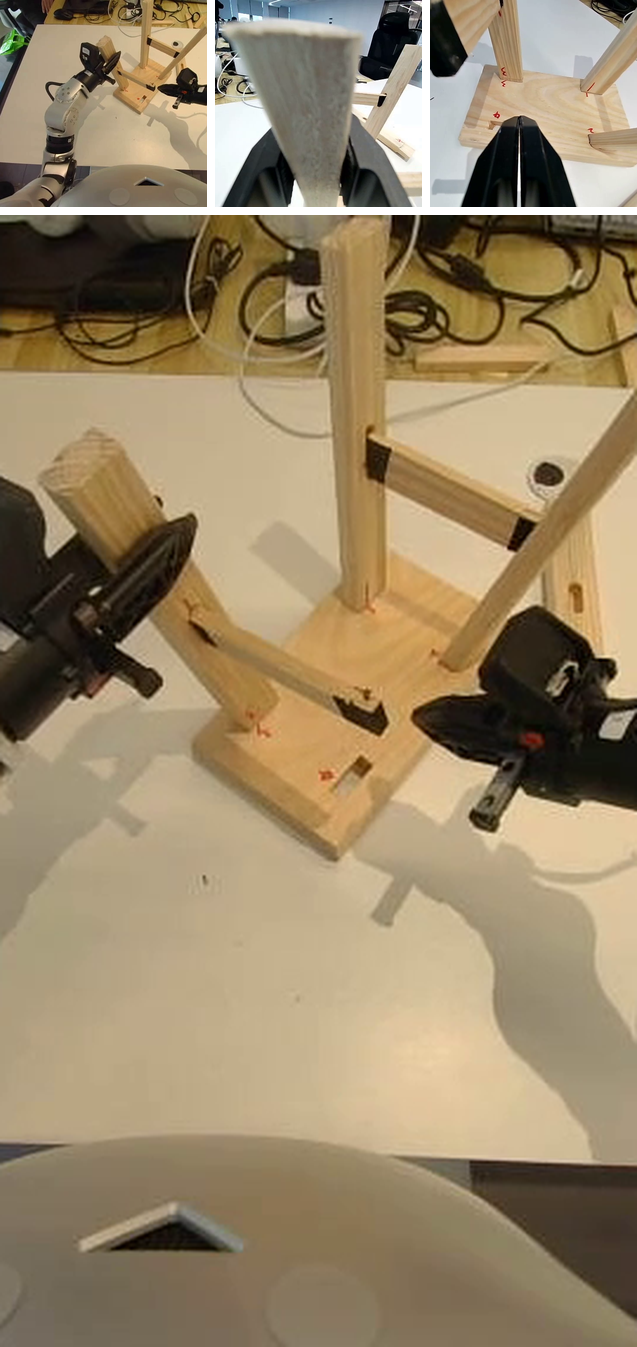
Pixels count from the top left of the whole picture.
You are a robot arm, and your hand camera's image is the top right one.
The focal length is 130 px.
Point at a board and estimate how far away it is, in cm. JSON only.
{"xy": [554, 108], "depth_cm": 19.3}
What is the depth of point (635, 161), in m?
0.169
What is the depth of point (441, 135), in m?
0.181
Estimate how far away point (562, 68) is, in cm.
27.4
